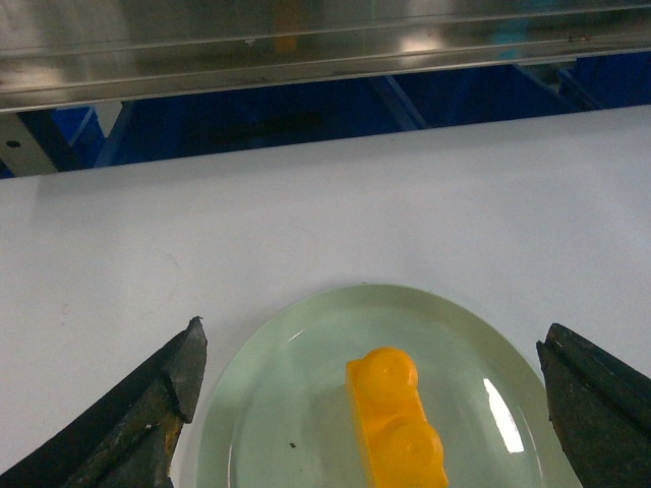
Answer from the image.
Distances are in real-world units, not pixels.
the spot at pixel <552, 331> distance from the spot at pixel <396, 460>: 9.2 centimetres
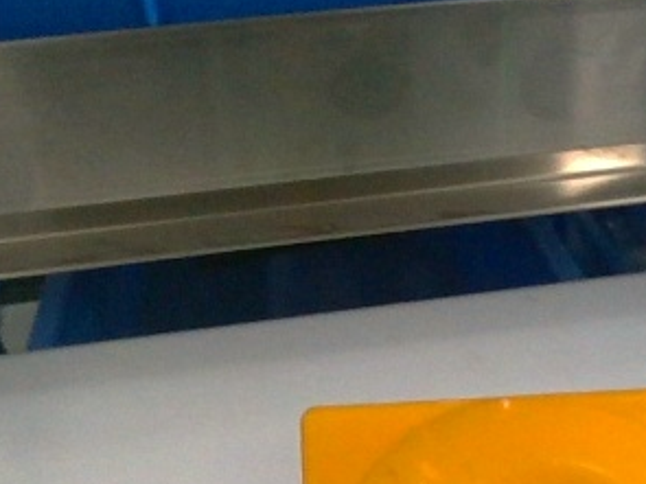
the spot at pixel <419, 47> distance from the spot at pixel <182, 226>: 12.8 centimetres
